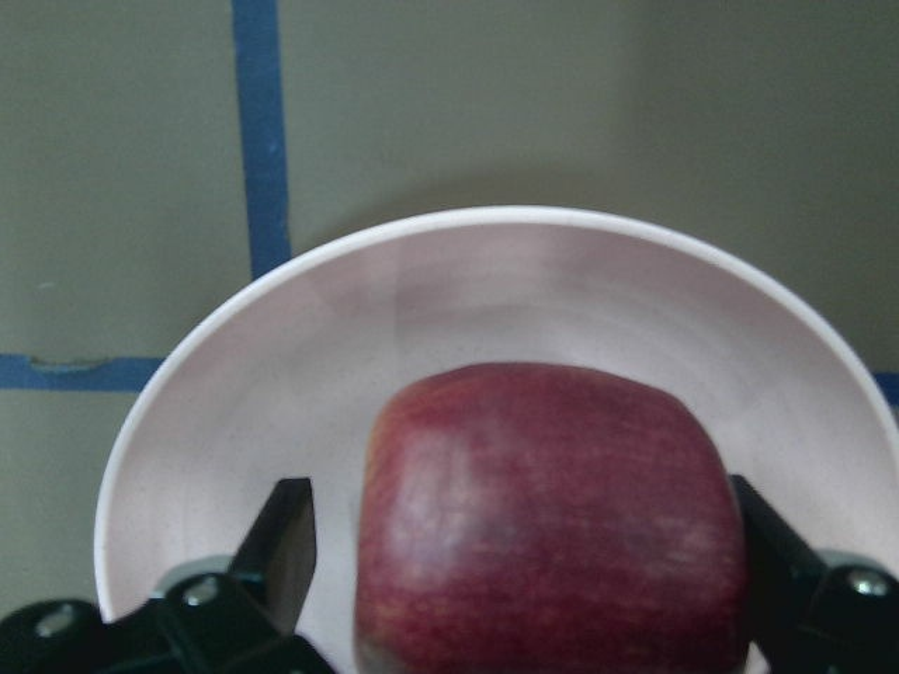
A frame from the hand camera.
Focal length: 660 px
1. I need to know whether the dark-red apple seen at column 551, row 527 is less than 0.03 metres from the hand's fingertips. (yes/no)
No
